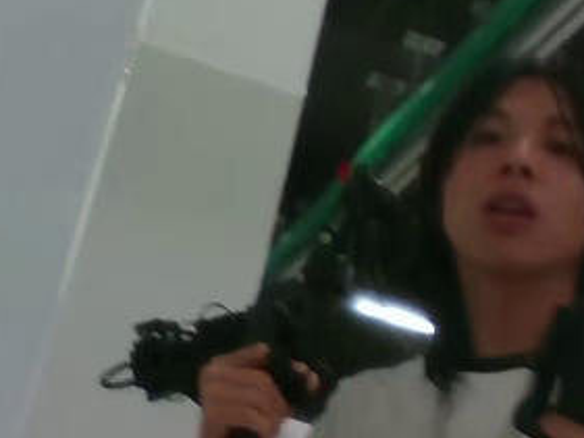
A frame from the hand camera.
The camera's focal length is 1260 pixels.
The depth of the spot at pixel 75,181 is 847 mm.
The Euclidean distance from the spot at pixel 59,160 to the spot at pixel 48,129 measures 23 mm.
The image puts the spot at pixel 242,3 at a depth of 1944 mm.
From the lens, the spot at pixel 285,90 is about 1939 mm away.
The spot at pixel 535,86 appears at a camera distance of 1106 mm.
The image puts the spot at pixel 59,160 at a depth of 849 mm.
